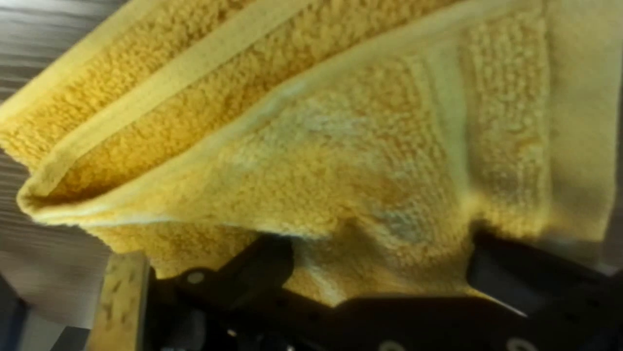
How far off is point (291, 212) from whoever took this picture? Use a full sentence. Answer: Point (291, 212) lies at roughly 12.5 cm from the camera.
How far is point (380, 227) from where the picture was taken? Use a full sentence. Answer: The photo places point (380, 227) at a depth of 12.4 cm.
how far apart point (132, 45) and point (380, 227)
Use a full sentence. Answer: As the crow flies, point (132, 45) to point (380, 227) is 9.6 cm.
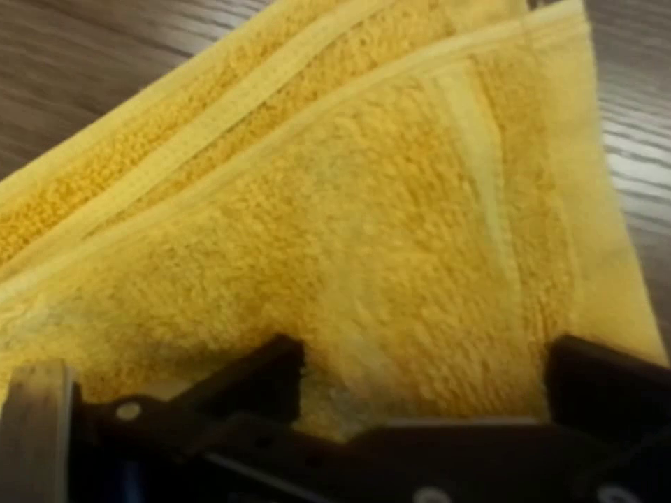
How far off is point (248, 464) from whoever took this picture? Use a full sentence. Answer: Point (248, 464) lies at roughly 7.7 cm from the camera.
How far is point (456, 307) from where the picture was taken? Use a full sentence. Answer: The photo places point (456, 307) at a depth of 13.2 cm.
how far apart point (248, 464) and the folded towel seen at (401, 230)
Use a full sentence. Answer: As the crow flies, point (248, 464) to the folded towel seen at (401, 230) is 7.2 cm.
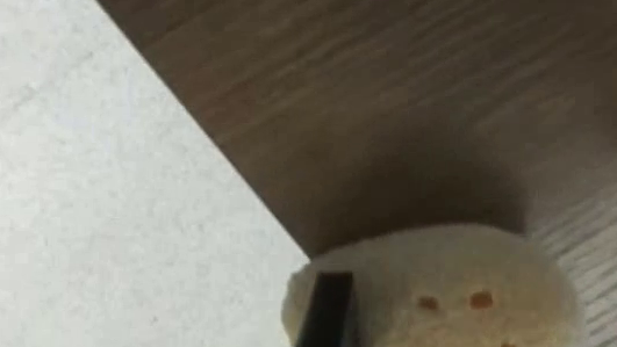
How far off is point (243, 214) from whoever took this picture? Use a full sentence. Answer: Point (243, 214) lies at roughly 94.4 cm from the camera.
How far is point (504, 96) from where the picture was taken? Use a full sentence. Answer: The photo places point (504, 96) at a depth of 16.6 cm.
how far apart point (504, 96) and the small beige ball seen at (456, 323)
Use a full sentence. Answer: As the crow flies, point (504, 96) to the small beige ball seen at (456, 323) is 4.6 cm.
